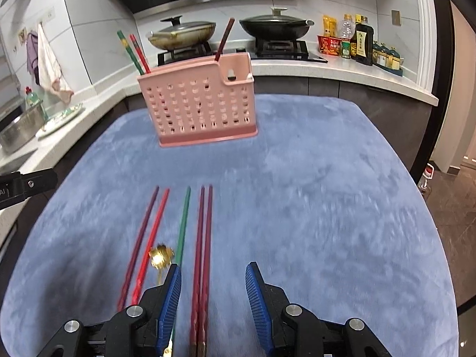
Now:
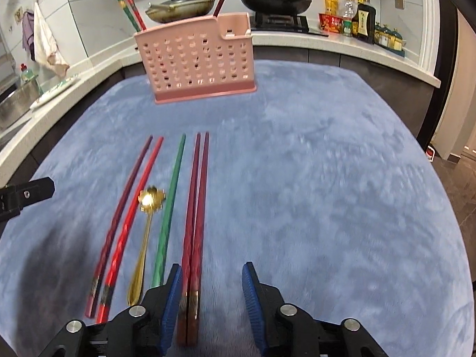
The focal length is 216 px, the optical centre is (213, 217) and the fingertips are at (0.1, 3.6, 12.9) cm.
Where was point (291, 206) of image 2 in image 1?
[286, 264]
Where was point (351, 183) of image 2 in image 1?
[344, 237]
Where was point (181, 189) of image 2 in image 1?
[188, 246]
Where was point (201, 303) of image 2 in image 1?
[208, 350]
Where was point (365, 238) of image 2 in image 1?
[352, 291]
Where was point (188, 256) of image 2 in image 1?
[196, 312]
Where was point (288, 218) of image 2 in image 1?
[283, 276]
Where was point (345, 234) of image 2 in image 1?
[333, 289]
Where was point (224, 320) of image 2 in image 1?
out of view
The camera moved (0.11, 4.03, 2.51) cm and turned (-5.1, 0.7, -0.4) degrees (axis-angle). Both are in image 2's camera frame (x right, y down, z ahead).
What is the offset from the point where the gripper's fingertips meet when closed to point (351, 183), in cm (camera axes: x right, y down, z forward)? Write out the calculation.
In image 1: (344, 237)
Lens distortion: too large to triangulate
Estimated depth: about 18.9 cm
Right of the camera: about 14.4 cm
Down from the camera: about -3.5 cm
From the fingertips = (right, down, depth) - fingertips = (14.4, -3.5, 18.9) - (0.1, 3.6, 12.9) = (14.3, -7.1, 6.0) cm
Would closing now pinch that exact spot? no
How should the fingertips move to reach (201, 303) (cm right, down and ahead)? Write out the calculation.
In image 1: (208, 350)
Lens distortion: too large to triangulate
Estimated depth: about 15.2 cm
Right of the camera: about -0.9 cm
Down from the camera: about 6.4 cm
From the fingertips = (right, down, depth) - fingertips = (-0.9, 6.4, 15.2) - (0.1, 3.6, 12.9) = (-1.0, 2.8, 2.3) cm
Would closing now pinch that exact spot? no
